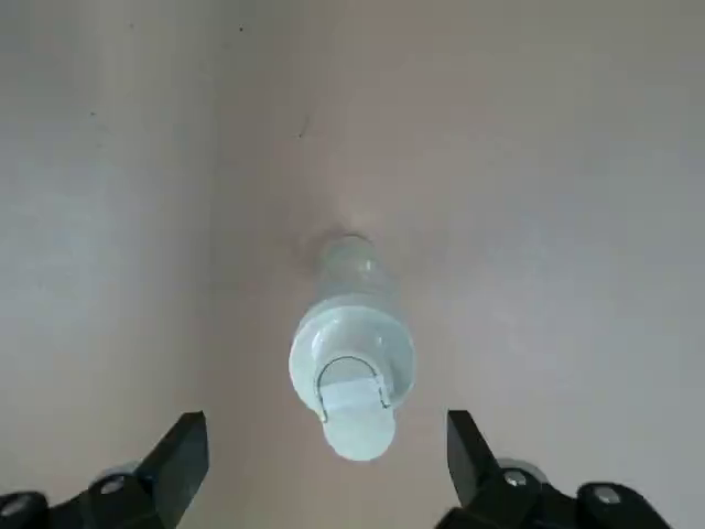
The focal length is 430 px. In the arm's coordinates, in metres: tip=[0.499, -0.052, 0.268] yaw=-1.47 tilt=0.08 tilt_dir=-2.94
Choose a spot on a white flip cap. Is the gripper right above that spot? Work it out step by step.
White flip cap: at (353, 377)
Spot straight below the gripper: (332, 398)
Offset right in the picture ≈ 0.009 m
Offset up in the picture ≈ 0.007 m
Picture right, in the arm's axes = (cos(yaw), sin(yaw)) = (cos(-1.47), sin(-1.47)) = (0.101, -0.995)
Picture up, in the arm's axes = (-sin(yaw), cos(yaw)) = (0.995, 0.101)
Move = offset right · picture right + offset up · picture up = 0.009 · (0.101, -0.995) + 0.007 · (0.995, 0.101) = (0.008, -0.008) m
New position = tip + move = (0.499, -0.052) + (0.008, -0.008) = (0.507, -0.060) m
Distance to move = √(0.008² + (-0.008)²) = 0.011 m
Lined up (within 0.02 m)? 0.011 < 0.02, so yes
